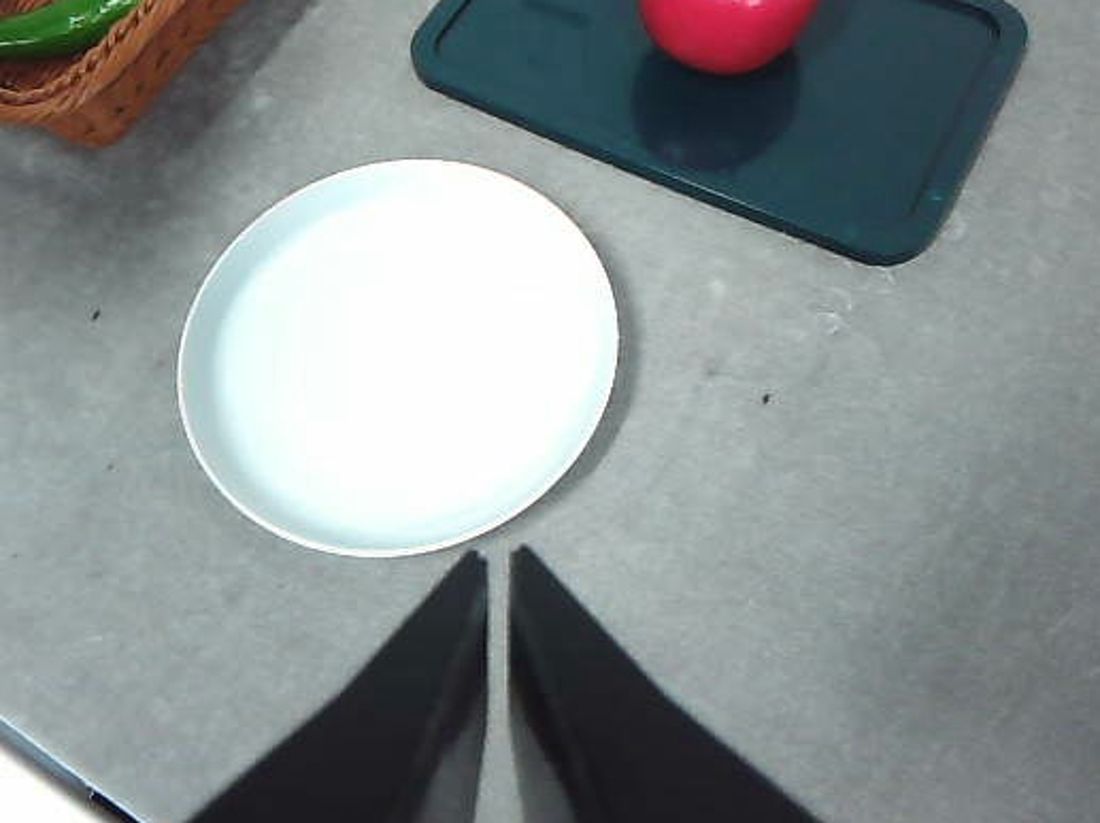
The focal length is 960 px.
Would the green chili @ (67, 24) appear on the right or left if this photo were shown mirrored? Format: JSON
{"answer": "right"}
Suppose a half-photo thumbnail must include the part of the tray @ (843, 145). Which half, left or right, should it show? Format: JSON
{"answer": "right"}
